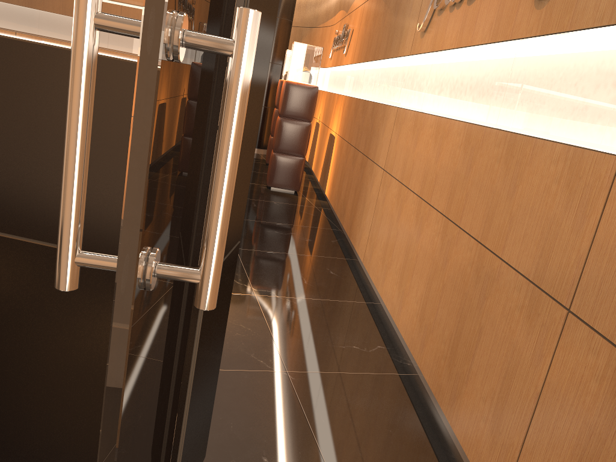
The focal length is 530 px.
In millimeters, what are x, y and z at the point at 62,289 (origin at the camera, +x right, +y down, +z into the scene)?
(-263, 62, 570)

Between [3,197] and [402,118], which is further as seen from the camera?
[402,118]

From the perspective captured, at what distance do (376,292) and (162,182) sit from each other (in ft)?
12.4

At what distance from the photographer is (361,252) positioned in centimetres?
475

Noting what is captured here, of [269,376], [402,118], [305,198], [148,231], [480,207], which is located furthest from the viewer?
[305,198]

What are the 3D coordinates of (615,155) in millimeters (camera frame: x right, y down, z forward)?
(954, -234, 1653)

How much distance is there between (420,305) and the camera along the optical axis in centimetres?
310

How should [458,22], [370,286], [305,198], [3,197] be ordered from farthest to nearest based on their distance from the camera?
[305,198] > [370,286] > [458,22] > [3,197]

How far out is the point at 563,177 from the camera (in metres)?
1.90

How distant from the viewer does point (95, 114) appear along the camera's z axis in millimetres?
1352

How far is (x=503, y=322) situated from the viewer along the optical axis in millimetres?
2149

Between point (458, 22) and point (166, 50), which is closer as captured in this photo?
point (166, 50)

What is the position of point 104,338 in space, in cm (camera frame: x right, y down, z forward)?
(-57, 30, 151)

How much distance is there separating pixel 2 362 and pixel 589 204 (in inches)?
73.9

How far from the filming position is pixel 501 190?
2.34 m

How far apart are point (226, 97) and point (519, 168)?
1941 mm

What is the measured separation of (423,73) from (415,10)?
764mm

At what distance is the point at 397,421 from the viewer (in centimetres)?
261

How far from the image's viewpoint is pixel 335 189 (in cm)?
658

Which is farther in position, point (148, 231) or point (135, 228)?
point (148, 231)

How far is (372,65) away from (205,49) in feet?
17.7

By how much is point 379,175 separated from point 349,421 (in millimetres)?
2472

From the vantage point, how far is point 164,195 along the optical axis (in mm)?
608
